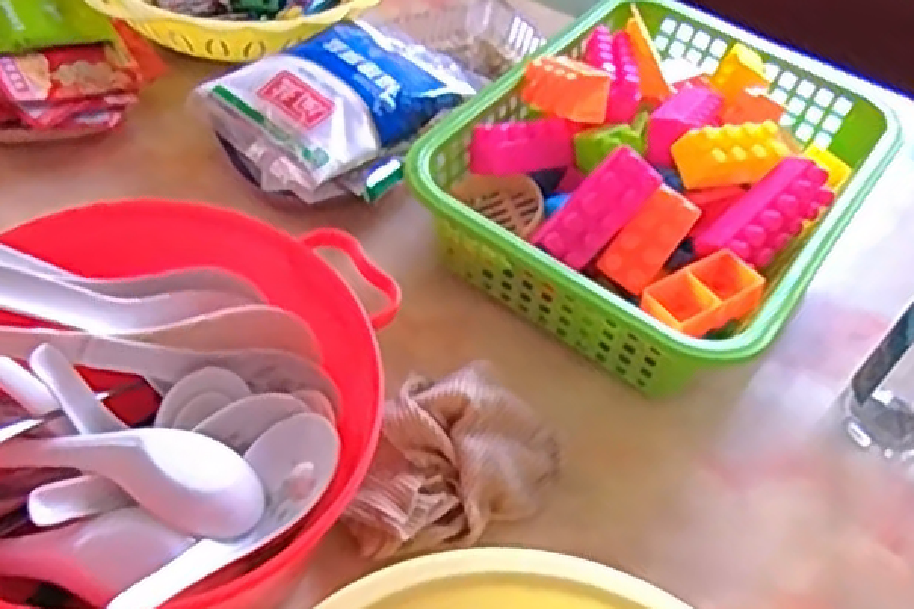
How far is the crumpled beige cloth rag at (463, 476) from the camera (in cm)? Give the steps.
Endpoints: (370, 465), (559, 463)
Real span ≈ 9.4 cm
Span in the image = √((559 − 370)² + (465 − 463)²) = 189 px
Focal length ≈ 970 px
Distance from the camera = focal length × real span ÷ span in the image = 970 × 9.4 ÷ 189 = 48.2 cm
